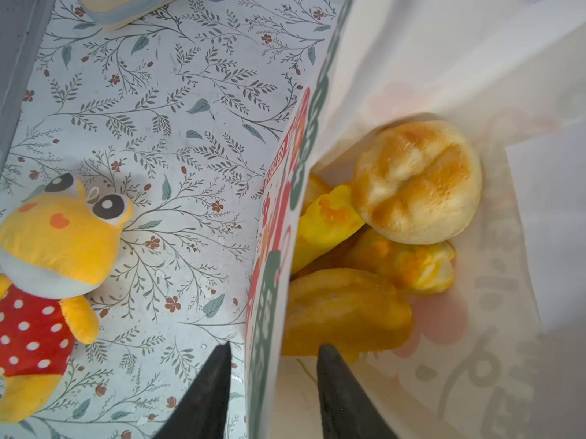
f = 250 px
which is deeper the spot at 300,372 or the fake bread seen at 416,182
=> The farther one is the spot at 300,372.
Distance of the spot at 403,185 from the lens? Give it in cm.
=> It's 15.4cm away.
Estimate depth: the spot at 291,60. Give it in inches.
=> I'd estimate 14.5in.
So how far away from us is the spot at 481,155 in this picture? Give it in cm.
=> It's about 15.4cm away.
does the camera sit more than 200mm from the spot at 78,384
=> Yep
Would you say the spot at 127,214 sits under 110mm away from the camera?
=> Nope
